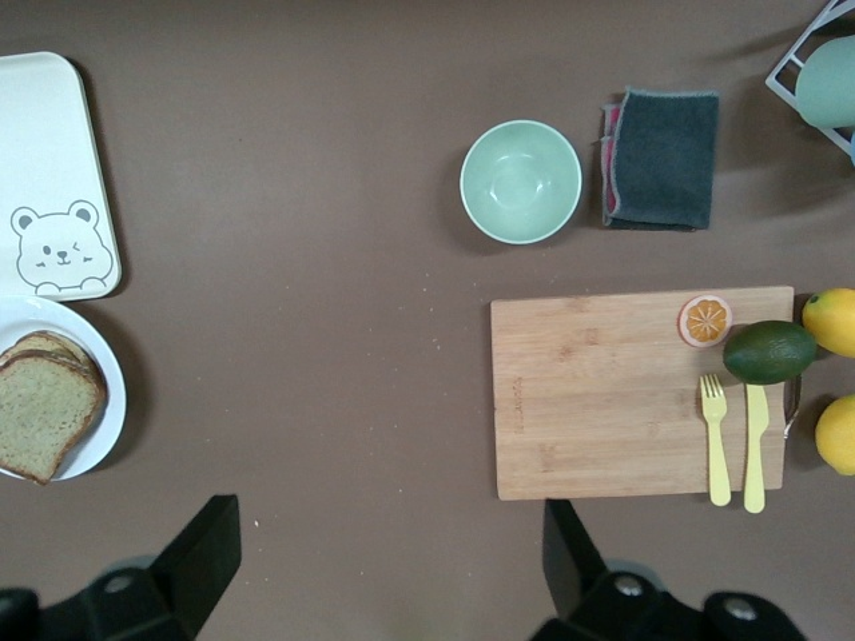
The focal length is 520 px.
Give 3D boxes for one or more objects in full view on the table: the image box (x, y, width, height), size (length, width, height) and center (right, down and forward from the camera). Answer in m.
1. dark folded cloth: [601, 88, 118, 143], [0.140, 0.117, 0.042], [0.241, -0.166, 0.533] m
2. green bowl: [460, 120, 121, 124], [0.118, 0.117, 0.046], [0.095, -0.142, 0.543] m

